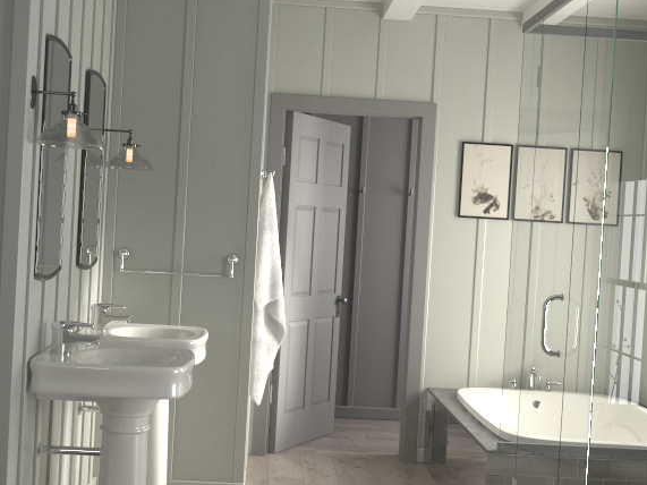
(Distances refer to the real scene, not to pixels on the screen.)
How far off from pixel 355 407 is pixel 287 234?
6.14 feet

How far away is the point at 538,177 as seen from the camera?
160 inches

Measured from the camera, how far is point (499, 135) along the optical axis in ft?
20.1

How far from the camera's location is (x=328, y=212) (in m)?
6.59

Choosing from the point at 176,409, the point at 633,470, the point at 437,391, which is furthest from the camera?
the point at 437,391

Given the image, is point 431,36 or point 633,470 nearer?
point 633,470

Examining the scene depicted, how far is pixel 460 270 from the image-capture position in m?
6.14

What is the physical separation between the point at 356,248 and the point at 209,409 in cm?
261

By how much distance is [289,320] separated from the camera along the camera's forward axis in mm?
6205

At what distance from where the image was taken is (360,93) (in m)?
6.08

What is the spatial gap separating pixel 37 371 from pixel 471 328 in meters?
3.32

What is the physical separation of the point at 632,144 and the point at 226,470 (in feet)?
9.09

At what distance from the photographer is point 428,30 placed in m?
6.10

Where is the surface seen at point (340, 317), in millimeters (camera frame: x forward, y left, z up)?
(7416, -125, -558)

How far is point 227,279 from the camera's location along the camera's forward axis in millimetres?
5039

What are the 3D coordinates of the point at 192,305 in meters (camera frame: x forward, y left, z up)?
(5.03, 0.66, -0.32)

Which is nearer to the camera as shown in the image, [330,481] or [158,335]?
[158,335]

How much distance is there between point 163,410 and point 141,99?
1578 mm

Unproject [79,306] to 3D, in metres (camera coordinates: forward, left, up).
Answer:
(4.37, 1.07, -0.28)

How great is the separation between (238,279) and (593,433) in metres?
2.25

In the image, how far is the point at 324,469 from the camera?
5817 millimetres

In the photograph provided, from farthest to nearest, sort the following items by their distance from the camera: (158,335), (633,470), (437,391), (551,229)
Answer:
(437,391), (158,335), (551,229), (633,470)

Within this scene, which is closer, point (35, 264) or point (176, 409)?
point (35, 264)
